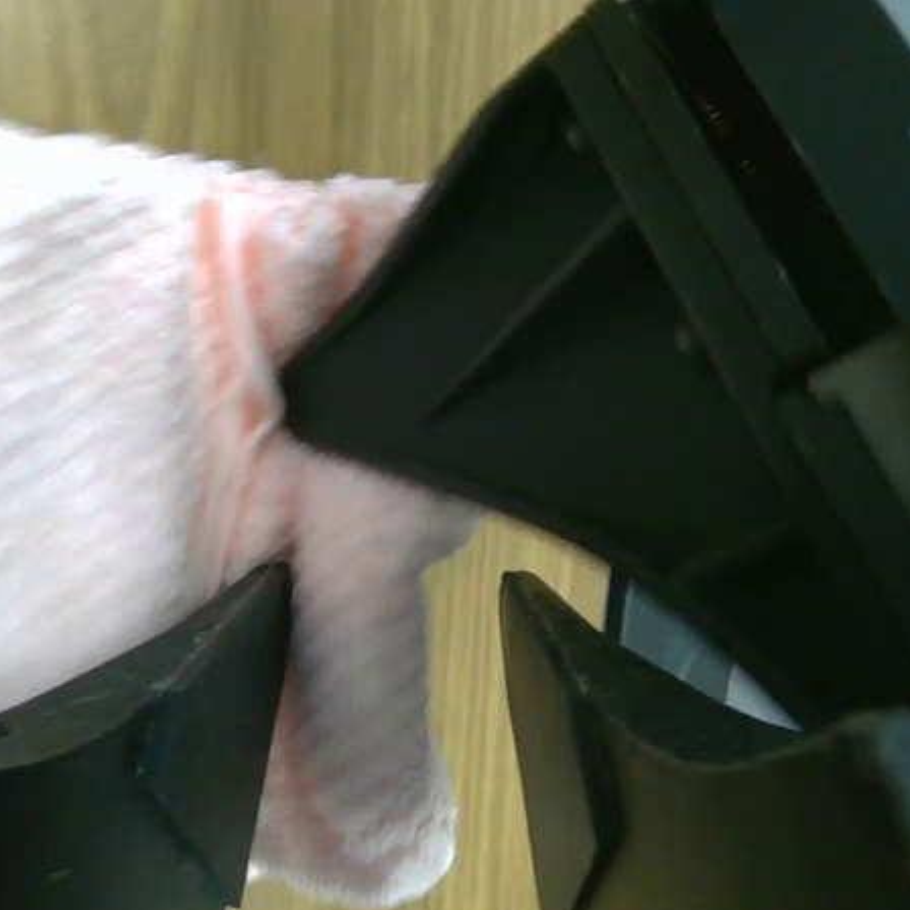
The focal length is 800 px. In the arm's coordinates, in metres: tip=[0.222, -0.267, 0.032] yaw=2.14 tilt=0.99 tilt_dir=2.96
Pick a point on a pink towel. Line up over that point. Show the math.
Pink towel: at (29, 449)
Where the gripper would land: (389, 583)
Offset right in the image ≈ -0.055 m
Offset up in the image ≈ 0.031 m
Image right, in the arm's axes = (cos(yaw), sin(yaw)) = (cos(2.14), sin(2.14)) = (-0.539, 0.842)
Image up, in the arm's axes = (-sin(yaw), cos(yaw)) = (-0.842, -0.539)
Move = offset right × image right + offset up × image up = -0.055 × (-0.539, 0.842) + 0.031 × (-0.842, -0.539) = (0.004, -0.063) m
New position = tip + move = (0.222, -0.267) + (0.004, -0.063) = (0.226, -0.330) m
Distance to move = √(0.004² + (-0.063)²) = 0.063 m
Already lined up (within 0.02 m)? 0.063 ≥ 0.02, so no
